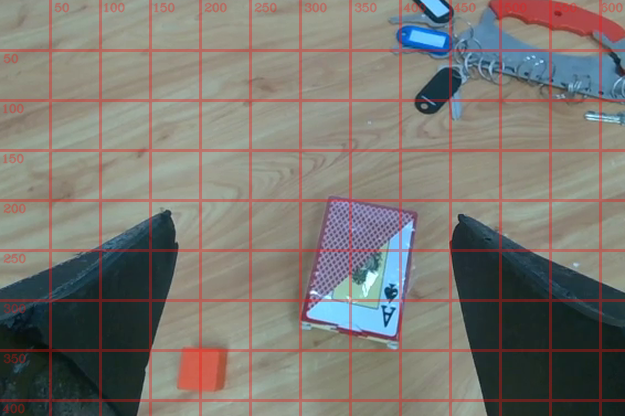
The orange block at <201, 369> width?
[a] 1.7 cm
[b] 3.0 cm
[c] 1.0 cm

b

